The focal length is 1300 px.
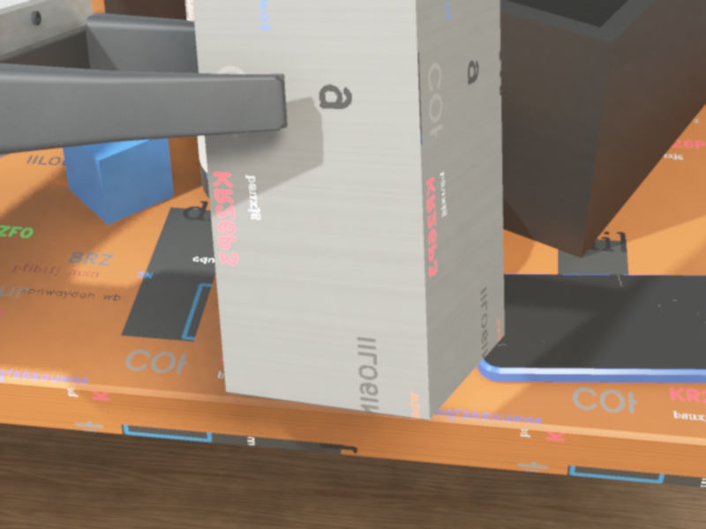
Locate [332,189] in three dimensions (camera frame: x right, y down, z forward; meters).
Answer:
(-0.006, -0.022, 0.378)

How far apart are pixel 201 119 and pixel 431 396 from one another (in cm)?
10.6

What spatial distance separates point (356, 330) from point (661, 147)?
361 millimetres

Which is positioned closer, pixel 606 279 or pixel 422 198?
pixel 422 198

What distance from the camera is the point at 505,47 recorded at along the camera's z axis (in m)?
0.598

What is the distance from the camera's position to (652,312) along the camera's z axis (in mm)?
597

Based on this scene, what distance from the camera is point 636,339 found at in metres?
0.583

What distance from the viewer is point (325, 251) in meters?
0.385

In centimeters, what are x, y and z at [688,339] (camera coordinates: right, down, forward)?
(15.0, 3.4, 58.3)

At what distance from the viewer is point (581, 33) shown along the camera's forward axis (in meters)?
0.572

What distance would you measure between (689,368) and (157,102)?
11.87 inches

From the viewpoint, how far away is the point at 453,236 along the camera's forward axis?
393mm

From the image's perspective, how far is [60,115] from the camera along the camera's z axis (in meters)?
0.366

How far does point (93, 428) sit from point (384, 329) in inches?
9.65

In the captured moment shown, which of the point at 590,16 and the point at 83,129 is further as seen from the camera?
the point at 590,16

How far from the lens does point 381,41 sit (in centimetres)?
35.7

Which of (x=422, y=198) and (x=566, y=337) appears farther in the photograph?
(x=566, y=337)
